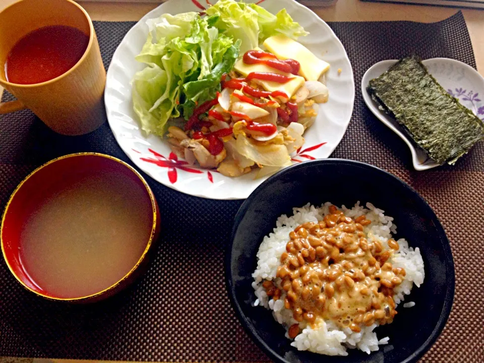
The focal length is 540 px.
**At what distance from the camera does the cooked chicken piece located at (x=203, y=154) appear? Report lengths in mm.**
446mm.

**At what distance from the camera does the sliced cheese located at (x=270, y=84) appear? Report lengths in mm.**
460mm.

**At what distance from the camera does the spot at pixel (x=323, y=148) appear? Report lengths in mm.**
452mm.

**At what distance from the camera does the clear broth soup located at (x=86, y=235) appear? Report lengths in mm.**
411mm.

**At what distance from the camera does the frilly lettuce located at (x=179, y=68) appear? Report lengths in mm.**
468mm.

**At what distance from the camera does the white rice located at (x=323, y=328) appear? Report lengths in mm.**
376mm.

